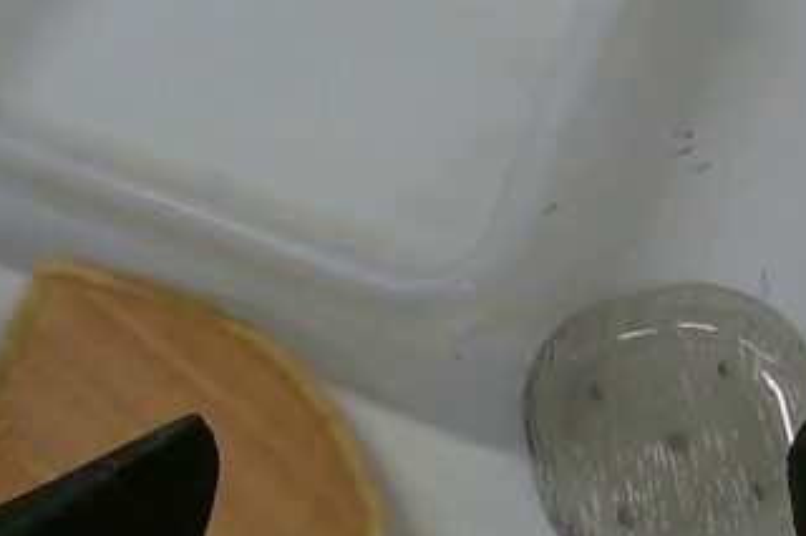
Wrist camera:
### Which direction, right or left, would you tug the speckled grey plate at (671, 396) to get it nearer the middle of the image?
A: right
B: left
B

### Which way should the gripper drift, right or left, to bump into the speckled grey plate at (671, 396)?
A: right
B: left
A

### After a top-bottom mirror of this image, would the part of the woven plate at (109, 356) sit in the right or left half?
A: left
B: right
A

